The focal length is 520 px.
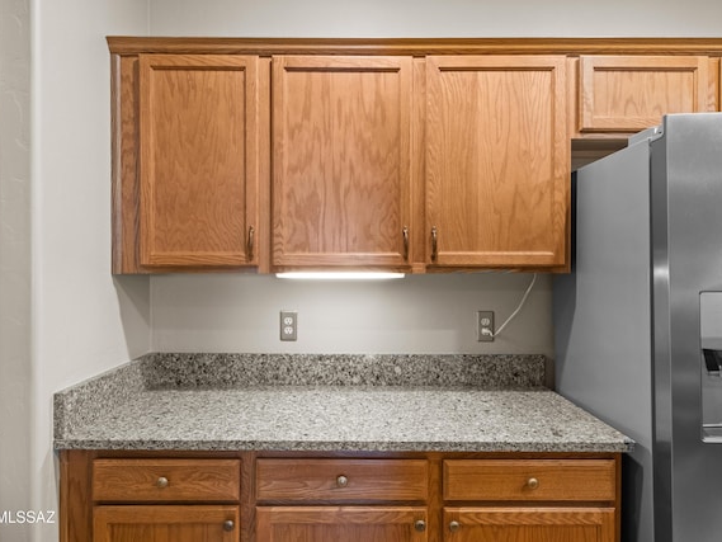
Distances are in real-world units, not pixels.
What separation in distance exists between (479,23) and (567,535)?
187 centimetres

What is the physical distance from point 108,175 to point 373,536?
4.68 feet

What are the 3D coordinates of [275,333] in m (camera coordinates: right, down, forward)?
(-0.35, 0.26, 2.14)

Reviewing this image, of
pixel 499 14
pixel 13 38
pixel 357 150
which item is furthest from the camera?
pixel 499 14

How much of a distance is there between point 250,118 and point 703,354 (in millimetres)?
1505

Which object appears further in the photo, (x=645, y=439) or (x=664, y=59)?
(x=664, y=59)

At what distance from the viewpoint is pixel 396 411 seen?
1733 millimetres

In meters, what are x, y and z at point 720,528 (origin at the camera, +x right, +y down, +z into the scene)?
(0.89, 0.64, 1.32)

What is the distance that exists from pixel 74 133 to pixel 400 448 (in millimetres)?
1311

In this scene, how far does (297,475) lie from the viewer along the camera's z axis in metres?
1.45

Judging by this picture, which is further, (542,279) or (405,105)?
(542,279)

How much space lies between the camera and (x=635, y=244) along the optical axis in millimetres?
1459

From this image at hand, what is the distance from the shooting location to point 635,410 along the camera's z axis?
4.80 feet

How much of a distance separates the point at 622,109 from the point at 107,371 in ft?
6.45

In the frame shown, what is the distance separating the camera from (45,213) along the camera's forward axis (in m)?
1.36

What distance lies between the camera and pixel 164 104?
1.77 meters

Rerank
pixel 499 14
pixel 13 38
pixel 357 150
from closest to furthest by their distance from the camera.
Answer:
pixel 13 38
pixel 357 150
pixel 499 14

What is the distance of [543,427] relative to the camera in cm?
157

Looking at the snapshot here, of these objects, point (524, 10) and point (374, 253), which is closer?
point (374, 253)

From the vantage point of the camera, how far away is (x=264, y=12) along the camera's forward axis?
2109 mm

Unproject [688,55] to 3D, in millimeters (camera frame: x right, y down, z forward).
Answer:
(1124, -741, 1815)

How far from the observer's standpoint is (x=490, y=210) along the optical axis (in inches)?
70.9

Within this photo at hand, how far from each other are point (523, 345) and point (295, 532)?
1180 millimetres
